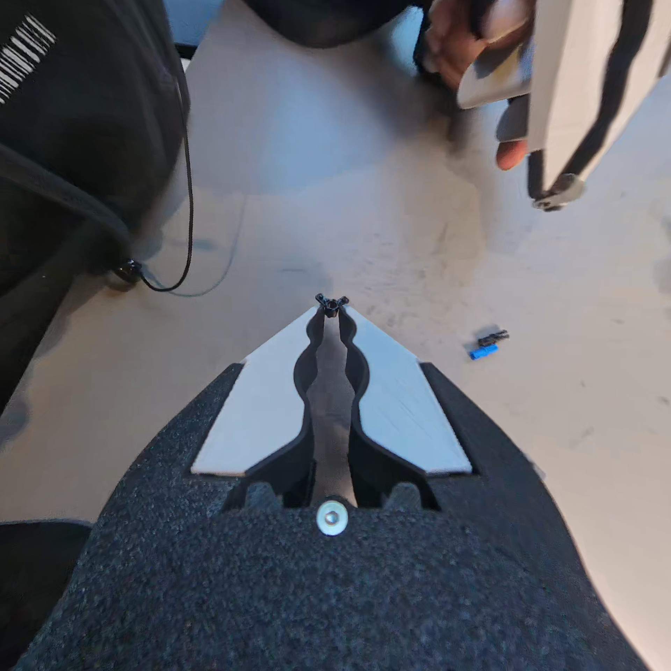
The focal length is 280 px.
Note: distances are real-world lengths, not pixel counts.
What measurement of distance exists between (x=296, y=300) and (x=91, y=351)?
12.3cm

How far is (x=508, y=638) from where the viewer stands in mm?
39

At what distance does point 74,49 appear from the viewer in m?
0.132

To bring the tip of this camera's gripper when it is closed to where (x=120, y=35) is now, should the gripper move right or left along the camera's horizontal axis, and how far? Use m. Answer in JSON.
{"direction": "left", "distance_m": 0.108}

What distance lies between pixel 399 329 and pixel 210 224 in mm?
138

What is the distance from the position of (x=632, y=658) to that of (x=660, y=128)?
300 millimetres

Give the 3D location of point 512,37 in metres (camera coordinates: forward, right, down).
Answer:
(0.113, 0.071, -0.120)

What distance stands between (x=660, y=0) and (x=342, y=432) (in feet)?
0.705

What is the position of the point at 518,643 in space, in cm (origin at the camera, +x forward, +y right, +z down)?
(3.8, 2.5, 4.2)

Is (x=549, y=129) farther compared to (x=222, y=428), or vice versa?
(x=549, y=129)

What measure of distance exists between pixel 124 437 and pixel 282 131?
0.717ft

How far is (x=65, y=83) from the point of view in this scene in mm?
133

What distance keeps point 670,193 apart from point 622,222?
0.040 m

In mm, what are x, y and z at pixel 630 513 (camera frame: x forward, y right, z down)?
(141, 148, 89)

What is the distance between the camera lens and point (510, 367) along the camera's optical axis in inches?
6.26

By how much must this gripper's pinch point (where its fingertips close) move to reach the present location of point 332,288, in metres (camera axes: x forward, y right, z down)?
(0.019, -0.002, -0.014)

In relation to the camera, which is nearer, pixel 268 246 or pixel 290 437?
pixel 290 437

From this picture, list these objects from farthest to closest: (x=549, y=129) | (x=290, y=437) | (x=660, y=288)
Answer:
(x=660, y=288)
(x=549, y=129)
(x=290, y=437)

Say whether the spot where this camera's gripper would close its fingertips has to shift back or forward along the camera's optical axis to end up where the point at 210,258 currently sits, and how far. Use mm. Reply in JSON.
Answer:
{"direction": "forward", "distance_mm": 25}

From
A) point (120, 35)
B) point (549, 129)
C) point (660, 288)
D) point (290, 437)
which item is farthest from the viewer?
point (660, 288)

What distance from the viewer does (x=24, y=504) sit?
14.7 cm

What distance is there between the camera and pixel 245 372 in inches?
3.59

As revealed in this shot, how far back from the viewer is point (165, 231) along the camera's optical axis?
0.182 m

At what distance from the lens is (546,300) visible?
0.167 m

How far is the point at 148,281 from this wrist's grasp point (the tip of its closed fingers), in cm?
11.9

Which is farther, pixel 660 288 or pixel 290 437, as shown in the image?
pixel 660 288

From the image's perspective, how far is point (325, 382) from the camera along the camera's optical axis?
159 mm
